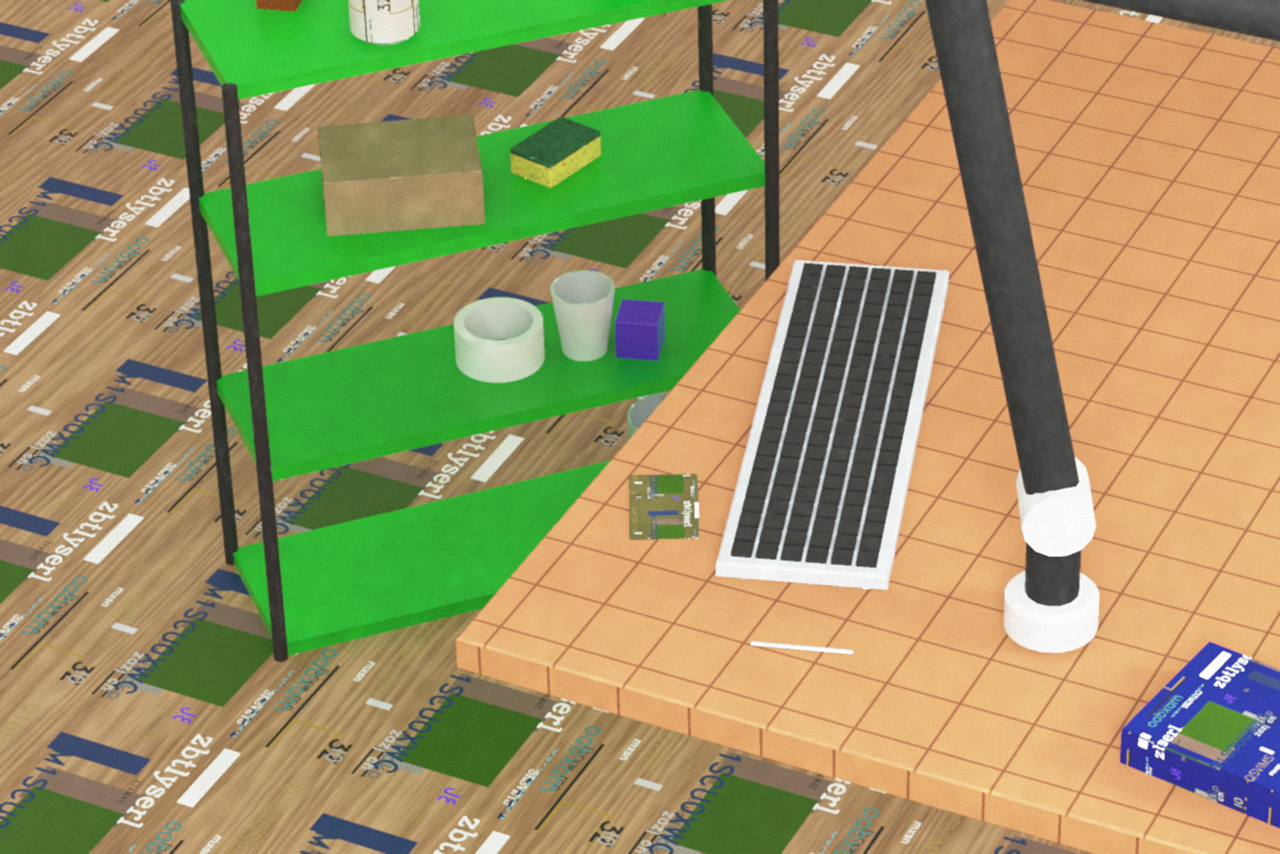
What depth would a depth sensor at the camera report for the card located at (663, 507)?
(a) 5.67 meters (b) 3.22 meters (c) 1.83 meters (d) 9.98 meters
(b) 3.22 meters
Please compare the keyboard located at (836, 427) and the spot at (791, 240) and say which is nearer to the camera.
(a) the spot at (791, 240) (b) the keyboard located at (836, 427)
(b) the keyboard located at (836, 427)
The spot at (677, 189) closer than 9 meters to the lens?
(a) No (b) Yes
(b) Yes
Pick the nearer of the spot at (60, 711) and the spot at (1021, 127).
(a) the spot at (60, 711) (b) the spot at (1021, 127)
(b) the spot at (1021, 127)
